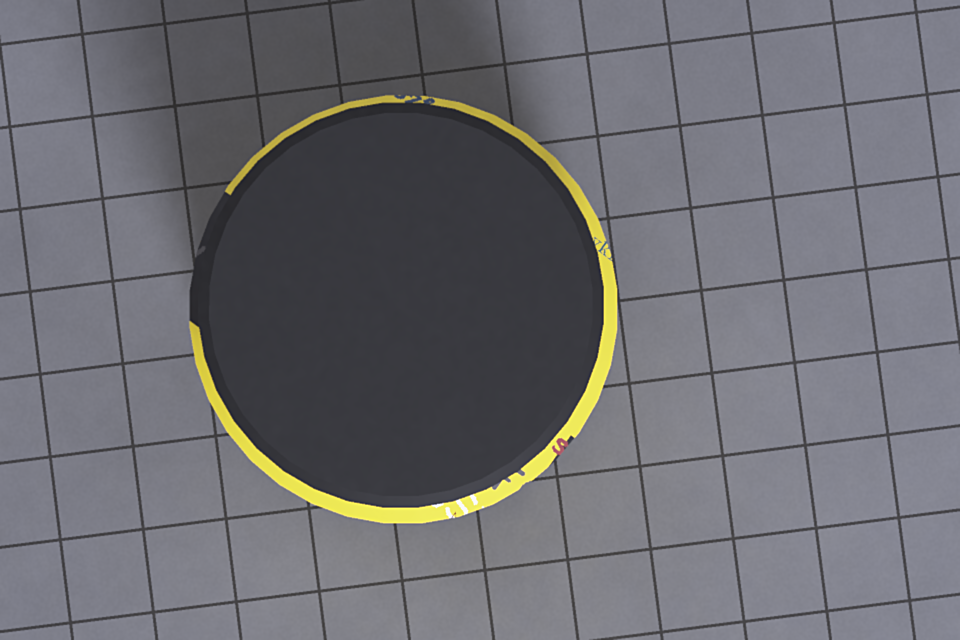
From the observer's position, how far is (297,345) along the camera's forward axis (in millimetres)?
561

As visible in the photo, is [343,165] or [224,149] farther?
[224,149]

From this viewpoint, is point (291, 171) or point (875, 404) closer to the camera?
point (291, 171)

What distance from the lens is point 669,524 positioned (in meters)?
0.680

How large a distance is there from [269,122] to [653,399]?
0.312 feet

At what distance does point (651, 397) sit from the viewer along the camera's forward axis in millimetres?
681

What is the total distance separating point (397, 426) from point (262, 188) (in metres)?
0.045

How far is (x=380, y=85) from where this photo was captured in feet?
2.241

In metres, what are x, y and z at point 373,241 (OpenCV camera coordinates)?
(-0.018, -0.013, 0.561)

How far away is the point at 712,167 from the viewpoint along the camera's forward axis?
0.683 m

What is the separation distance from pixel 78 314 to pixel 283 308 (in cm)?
13.0

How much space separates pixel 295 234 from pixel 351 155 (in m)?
0.016

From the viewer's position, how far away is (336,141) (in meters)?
0.562

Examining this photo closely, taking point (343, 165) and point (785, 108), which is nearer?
point (343, 165)

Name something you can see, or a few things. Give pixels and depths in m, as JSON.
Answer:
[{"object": "jar", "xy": [403, 309], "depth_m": 0.561}]

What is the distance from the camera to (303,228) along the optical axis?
22.10 inches

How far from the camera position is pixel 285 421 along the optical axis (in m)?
0.560

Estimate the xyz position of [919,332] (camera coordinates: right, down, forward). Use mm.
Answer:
(88, 3, 681)
